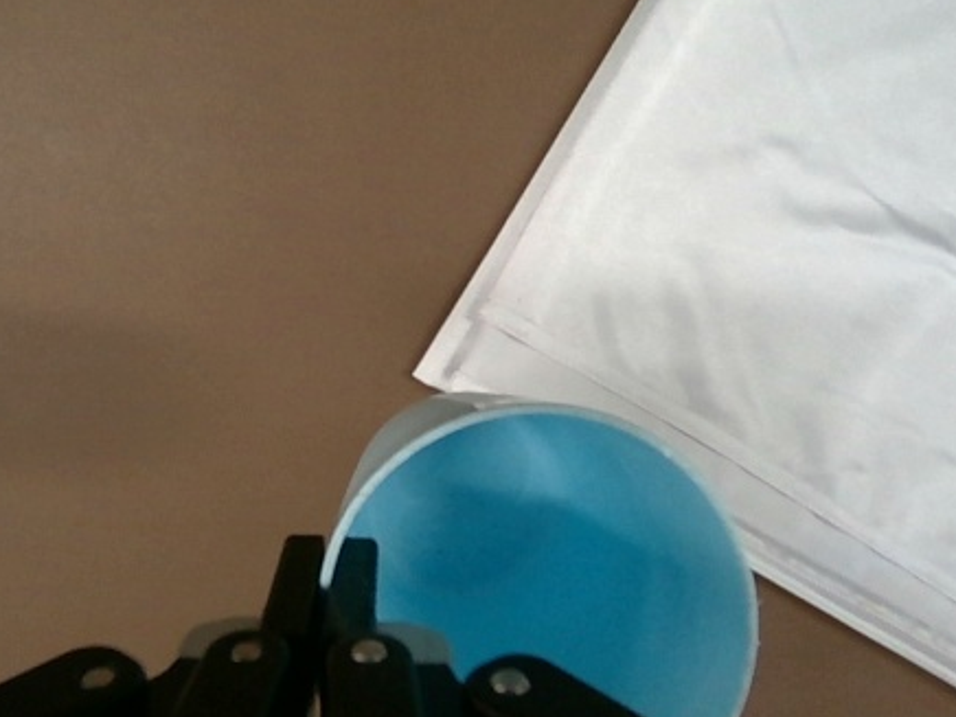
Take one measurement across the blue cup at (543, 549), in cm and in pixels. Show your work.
Real size ≈ 7.8 cm
Edges: (349, 489), (756, 615)
Apparent size = √((756 - 349)² + (615 - 489)²) = 426 px
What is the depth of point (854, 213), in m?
0.417
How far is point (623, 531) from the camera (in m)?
0.191
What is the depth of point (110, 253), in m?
0.397
